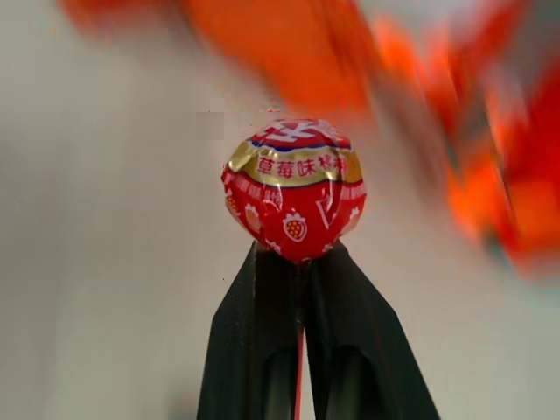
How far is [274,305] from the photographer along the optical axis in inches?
2.51

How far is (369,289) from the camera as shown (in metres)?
0.068

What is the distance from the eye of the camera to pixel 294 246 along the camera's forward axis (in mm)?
70

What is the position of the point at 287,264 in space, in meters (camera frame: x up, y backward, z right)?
(-0.012, -0.072, 0.003)

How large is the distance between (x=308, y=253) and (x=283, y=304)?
0.012 meters

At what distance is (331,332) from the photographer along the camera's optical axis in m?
0.062

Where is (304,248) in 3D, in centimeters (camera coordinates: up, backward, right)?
(-0.8, -7.0, 0.6)

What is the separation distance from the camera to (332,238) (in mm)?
70

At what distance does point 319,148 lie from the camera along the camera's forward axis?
0.070 metres

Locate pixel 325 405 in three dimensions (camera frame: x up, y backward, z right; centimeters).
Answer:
(-3.7, -6.4, 0.9)

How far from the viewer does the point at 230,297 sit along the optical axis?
0.219 feet

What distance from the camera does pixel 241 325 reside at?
0.062m

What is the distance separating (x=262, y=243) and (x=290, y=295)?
0.041ft

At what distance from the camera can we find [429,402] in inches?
2.15
